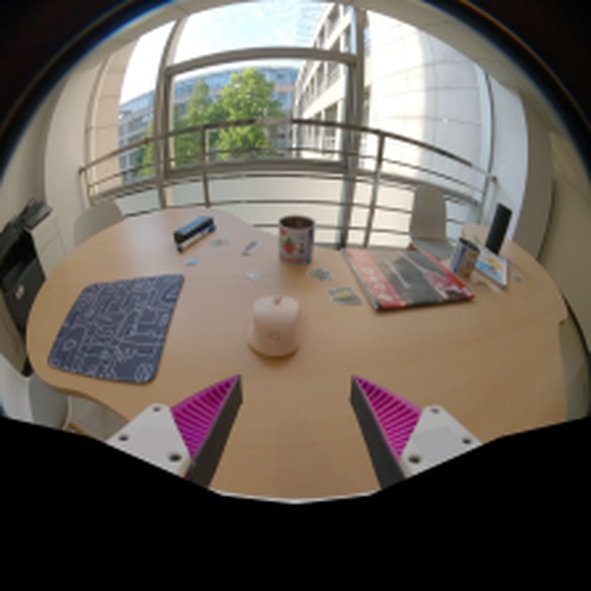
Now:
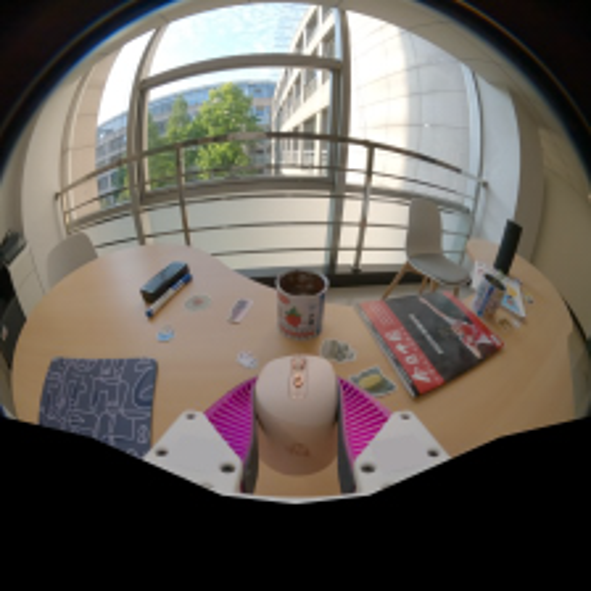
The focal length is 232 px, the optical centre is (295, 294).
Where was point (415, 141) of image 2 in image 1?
[431, 133]
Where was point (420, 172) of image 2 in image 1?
[431, 163]
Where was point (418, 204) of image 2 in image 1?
[422, 190]
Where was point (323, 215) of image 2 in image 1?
[336, 195]
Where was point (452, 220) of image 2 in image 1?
[462, 211]
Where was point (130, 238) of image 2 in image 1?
[153, 209]
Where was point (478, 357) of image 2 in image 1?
[445, 298]
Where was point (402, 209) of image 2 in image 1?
[408, 195]
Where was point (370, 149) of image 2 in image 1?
[381, 138]
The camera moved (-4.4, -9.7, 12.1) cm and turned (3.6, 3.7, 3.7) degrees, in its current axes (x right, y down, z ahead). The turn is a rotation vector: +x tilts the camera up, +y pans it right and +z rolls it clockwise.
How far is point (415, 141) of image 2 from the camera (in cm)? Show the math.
Match in image 1: (431, 133)
Lens distortion: too large to triangulate
Depth ≈ 139.3 cm
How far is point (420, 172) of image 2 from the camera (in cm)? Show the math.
Match in image 1: (431, 163)
Lens distortion: too large to triangulate
Depth ≈ 149.0 cm
